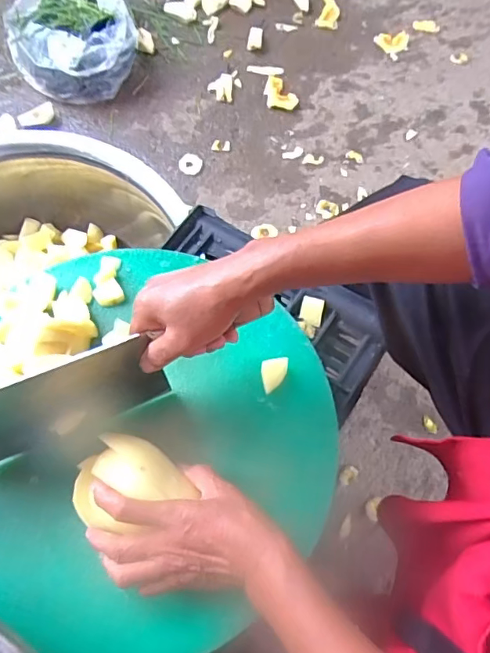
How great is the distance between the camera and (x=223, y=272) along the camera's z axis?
378 millimetres

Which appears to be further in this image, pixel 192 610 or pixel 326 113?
pixel 326 113

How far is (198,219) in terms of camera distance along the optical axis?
62.9cm

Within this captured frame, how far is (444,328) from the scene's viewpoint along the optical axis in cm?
43.4

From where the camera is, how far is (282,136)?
111.4 cm

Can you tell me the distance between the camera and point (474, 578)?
1.339 ft

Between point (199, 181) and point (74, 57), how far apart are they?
1.199 feet

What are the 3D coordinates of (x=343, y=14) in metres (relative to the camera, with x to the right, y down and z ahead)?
(0.239, -0.749, 1.264)

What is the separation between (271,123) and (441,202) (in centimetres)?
88.2

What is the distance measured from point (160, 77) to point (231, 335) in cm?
97.5

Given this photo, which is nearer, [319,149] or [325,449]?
[325,449]

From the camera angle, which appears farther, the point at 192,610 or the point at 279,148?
the point at 279,148

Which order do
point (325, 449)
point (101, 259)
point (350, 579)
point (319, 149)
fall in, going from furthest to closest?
point (319, 149)
point (350, 579)
point (101, 259)
point (325, 449)

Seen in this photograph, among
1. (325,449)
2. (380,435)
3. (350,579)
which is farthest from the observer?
(380,435)

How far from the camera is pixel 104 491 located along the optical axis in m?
0.40

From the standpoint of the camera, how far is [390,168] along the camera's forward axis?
1072mm

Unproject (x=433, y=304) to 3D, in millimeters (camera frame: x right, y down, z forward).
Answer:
(164, -18, 433)

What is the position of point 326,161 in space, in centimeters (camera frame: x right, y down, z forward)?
(17.2, -34.6, 108.2)

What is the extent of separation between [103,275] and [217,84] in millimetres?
795

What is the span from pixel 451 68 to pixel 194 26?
2.014ft

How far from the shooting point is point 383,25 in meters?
1.25

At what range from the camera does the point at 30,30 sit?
1.17 m

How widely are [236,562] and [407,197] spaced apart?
296 millimetres
